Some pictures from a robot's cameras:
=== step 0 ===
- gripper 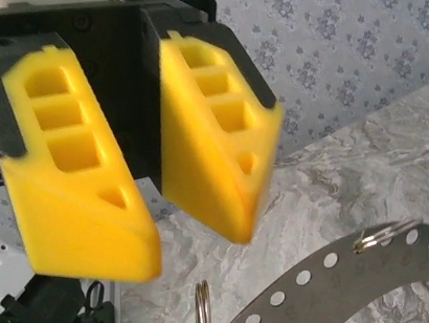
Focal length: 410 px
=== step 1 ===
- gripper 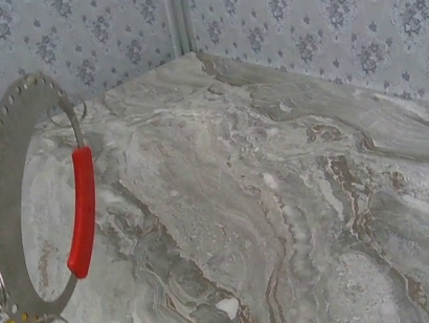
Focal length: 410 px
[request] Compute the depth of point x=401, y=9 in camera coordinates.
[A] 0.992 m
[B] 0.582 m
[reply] [B]
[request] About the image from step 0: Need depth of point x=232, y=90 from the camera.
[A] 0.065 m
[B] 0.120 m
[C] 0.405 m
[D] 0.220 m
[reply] [B]
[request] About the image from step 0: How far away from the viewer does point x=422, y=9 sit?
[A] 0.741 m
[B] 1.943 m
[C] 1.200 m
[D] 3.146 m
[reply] [A]
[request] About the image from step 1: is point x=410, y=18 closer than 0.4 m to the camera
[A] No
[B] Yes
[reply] [A]
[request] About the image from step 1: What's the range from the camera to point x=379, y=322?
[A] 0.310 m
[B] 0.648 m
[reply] [A]
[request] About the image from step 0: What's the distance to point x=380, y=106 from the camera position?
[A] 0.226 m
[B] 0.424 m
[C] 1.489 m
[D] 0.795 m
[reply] [D]
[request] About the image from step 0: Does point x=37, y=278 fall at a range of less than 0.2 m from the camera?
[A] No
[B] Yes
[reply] [A]
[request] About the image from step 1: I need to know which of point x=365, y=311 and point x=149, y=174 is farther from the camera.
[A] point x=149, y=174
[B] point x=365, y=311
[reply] [A]
